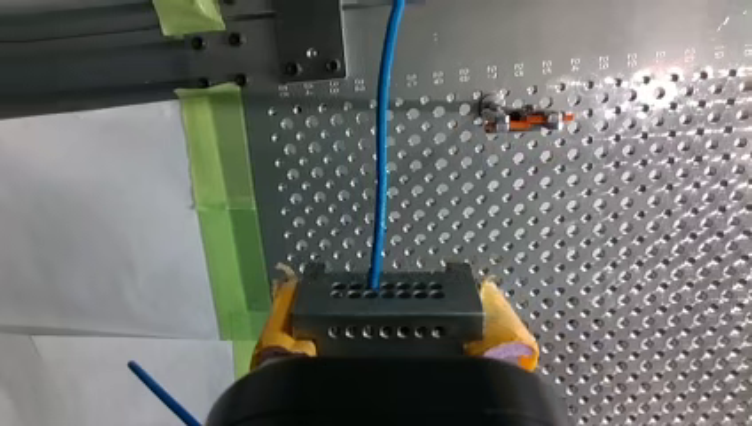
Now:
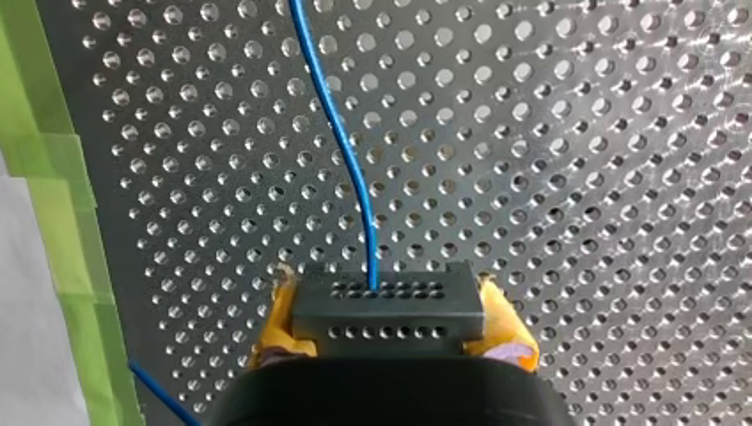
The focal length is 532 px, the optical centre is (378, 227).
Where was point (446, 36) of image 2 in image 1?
[522, 257]
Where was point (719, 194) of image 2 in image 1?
[704, 353]
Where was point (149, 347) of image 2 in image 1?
out of view
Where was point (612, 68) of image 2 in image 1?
[629, 277]
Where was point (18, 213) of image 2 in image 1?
[220, 364]
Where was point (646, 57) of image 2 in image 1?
[650, 270]
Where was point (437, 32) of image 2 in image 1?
[516, 255]
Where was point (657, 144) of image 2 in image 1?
[661, 322]
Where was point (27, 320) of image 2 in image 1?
out of view
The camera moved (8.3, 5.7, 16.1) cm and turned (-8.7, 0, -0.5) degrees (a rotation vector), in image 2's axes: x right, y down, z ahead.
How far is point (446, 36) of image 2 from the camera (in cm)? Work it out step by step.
Same point in image 1: (522, 257)
Lens distortion: small
With the camera's turn undone = (522, 257) rotated by (8.7, 0, 0.5) degrees = (522, 177)
Parallax in y = 177 - 36 = 141 px
Pixels from centre = 177 - 227 = -50 px
Depth = (focal length · move down - pixels from centre · move ahead) / parallax = (532 · 5.7 - (-50) · 16.1) / 141 = (3032.4 - (-805)) / 141 = 3837.4 / 141 = 27.2 cm
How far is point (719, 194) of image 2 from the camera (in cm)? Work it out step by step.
Same point in image 1: (704, 353)
Lens distortion: small
With the camera's turn undone = (704, 353) rotated by (8.7, 0, 0.5) degrees = (695, 273)
Parallax in y = 273 - 194 = 79 px
Pixels from centre = 273 - 227 = 46 px
Depth = (focal length · move down - pixels from centre · move ahead) / parallax = (532 · 5.7 - 46 · 16.1) / 79 = (3032.4 - 740.6) / 79 = 2291.8 / 79 = 29.0 cm
